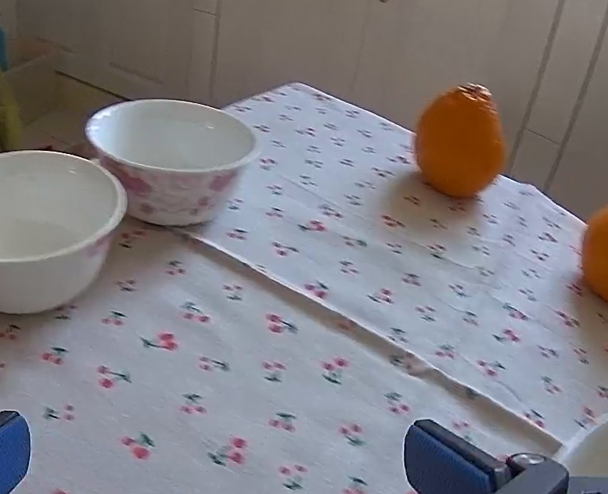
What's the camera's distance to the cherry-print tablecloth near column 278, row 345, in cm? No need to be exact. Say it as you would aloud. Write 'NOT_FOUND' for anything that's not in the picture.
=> Thirty-one centimetres
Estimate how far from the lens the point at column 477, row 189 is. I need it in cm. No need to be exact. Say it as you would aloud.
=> Forty-eight centimetres
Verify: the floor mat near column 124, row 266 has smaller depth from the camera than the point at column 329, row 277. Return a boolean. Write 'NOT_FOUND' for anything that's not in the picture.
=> NOT_FOUND
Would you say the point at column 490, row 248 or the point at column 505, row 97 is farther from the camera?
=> The point at column 505, row 97
